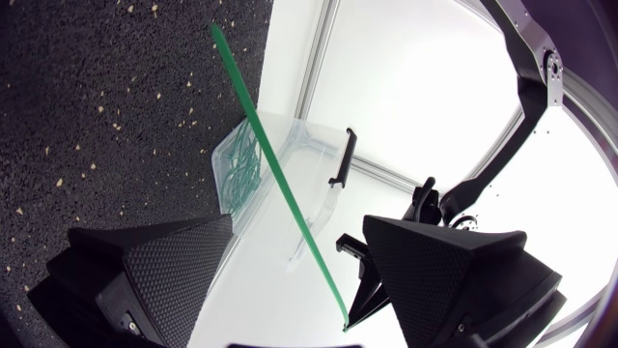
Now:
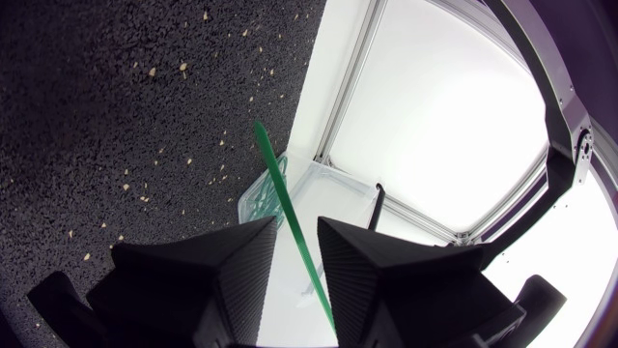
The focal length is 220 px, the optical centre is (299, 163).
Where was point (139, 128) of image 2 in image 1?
[116, 54]
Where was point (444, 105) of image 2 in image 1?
[414, 65]
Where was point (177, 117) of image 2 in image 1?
[148, 50]
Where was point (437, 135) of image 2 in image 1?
[411, 95]
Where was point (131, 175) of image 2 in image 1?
[106, 98]
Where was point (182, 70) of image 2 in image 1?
[153, 10]
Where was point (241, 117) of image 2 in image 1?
[206, 62]
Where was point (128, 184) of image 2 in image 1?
[103, 106]
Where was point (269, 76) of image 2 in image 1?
[231, 28]
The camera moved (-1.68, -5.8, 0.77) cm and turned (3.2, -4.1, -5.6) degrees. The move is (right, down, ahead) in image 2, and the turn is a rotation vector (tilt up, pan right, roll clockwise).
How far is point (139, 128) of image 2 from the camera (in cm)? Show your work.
In image 1: (116, 54)
Lens distortion: too large to triangulate
Depth ≈ 9.8 cm
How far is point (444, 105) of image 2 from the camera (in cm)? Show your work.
In image 1: (414, 65)
Lens distortion: too large to triangulate
Depth ≈ 54.0 cm
